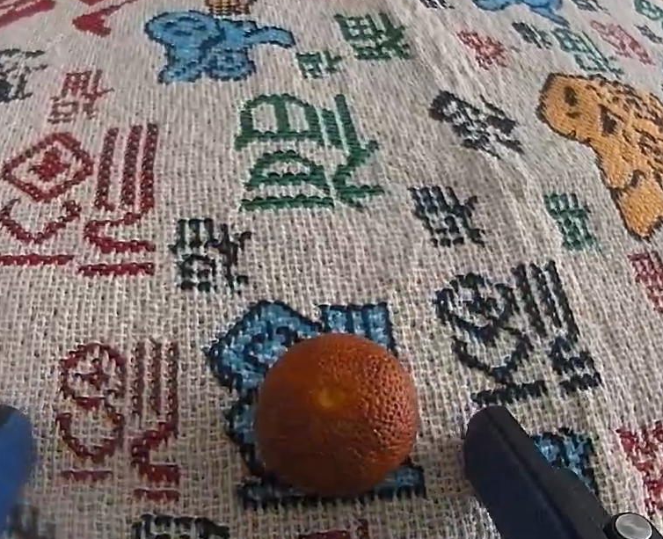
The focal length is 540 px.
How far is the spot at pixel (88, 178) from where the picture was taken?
Roughly 6.0 inches from the viewpoint.
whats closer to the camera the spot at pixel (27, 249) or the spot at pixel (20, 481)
Looks like the spot at pixel (20, 481).
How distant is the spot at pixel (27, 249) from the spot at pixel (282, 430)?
3.6 inches or so.
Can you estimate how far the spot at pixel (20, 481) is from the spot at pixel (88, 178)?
Around 3.8 inches, point to point.
